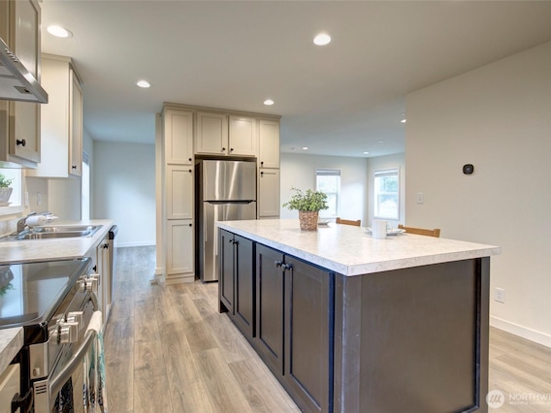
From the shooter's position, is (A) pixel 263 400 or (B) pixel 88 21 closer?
(A) pixel 263 400

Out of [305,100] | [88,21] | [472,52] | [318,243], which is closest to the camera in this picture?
[318,243]

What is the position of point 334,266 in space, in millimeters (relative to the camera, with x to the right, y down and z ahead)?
(236, 242, 1228)

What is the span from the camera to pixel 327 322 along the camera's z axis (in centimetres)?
131

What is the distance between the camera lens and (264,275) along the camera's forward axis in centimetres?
195

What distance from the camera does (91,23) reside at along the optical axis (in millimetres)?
2078

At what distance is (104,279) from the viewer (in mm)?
2422

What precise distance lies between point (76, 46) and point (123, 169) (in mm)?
4699

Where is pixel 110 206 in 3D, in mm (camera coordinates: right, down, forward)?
(-3689, -12, 6560)

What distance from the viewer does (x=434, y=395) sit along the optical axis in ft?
4.78

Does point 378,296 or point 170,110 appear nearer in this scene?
point 378,296

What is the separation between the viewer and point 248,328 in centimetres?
223

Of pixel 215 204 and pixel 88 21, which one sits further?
pixel 215 204

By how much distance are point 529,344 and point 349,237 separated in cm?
185

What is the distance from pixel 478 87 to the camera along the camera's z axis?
290 centimetres

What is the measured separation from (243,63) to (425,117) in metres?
2.09

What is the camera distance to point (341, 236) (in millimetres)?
2029

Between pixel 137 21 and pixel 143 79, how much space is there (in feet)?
3.52

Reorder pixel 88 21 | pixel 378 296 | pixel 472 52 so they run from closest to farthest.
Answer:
1. pixel 378 296
2. pixel 88 21
3. pixel 472 52

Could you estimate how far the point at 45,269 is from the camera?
1187 mm

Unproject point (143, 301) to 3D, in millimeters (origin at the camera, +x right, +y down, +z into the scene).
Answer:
(-1486, 1059, 3313)

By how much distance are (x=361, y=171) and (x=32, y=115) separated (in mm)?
8675

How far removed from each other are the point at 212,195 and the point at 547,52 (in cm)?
353
